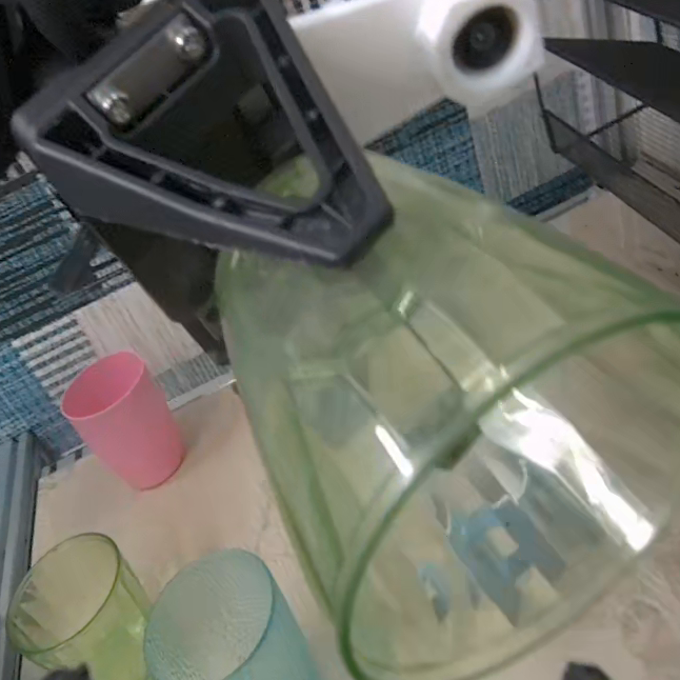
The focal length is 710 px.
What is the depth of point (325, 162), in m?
0.149
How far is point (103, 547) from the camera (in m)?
0.500
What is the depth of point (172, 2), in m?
0.167
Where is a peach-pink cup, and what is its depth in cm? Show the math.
Location: (113, 405)
Opposite edges: (89, 365), (162, 482)
Apparent span = √((162 − 89)² + (482 − 365)²) = 138 px
True span ≈ 12.1 cm
Depth = focal length × true span / apparent span = 710 × 12.1 / 138 = 62.3 cm
